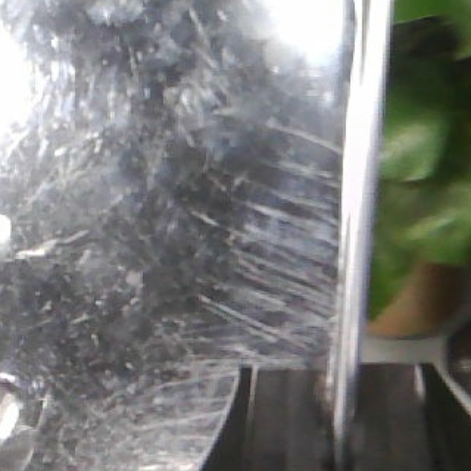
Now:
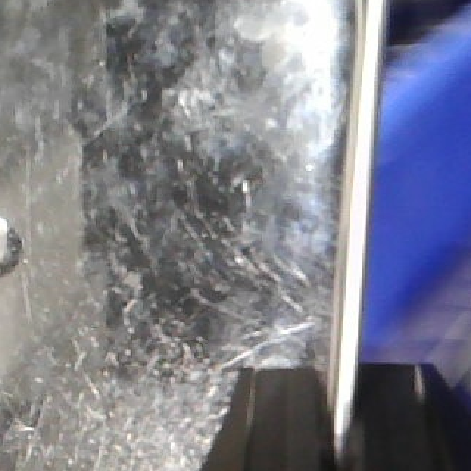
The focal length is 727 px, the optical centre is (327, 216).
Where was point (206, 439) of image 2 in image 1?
[207, 437]
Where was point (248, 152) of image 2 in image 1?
[249, 151]
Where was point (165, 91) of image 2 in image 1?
[168, 90]
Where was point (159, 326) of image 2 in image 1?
[161, 324]
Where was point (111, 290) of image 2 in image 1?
[112, 289]
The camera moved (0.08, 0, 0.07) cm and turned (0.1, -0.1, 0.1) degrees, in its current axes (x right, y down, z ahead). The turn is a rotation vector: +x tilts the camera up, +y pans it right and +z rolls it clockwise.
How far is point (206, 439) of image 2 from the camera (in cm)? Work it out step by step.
Same point in image 1: (207, 437)
Lens distortion: small
Corrected for the turn = (207, 437) rotated by (-0.1, 0.1, -0.1) degrees = (209, 439)
Disparity in x = 209 - 206 = 3 px, too small to triangulate
Depth by eye ≈ 14.9 cm
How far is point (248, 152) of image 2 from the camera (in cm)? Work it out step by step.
Same point in image 1: (249, 151)
Lens distortion: small
Corrected for the turn = (249, 151) rotated by (-0.1, 0.1, -0.1) degrees = (250, 152)
Disparity in x = 250 - 248 = 2 px, too small to triangulate
Depth by eye ≈ 15.0 cm
